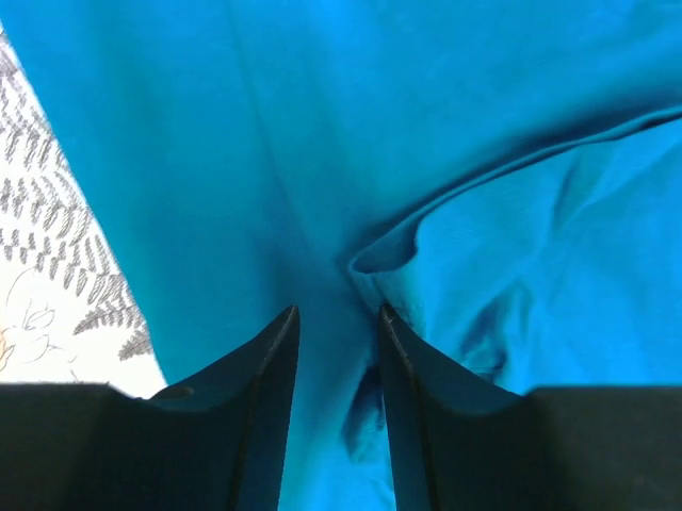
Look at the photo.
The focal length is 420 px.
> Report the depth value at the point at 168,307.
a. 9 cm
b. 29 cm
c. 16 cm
c.
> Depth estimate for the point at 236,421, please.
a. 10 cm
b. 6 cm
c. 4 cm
b.
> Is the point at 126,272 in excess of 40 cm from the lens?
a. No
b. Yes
a.
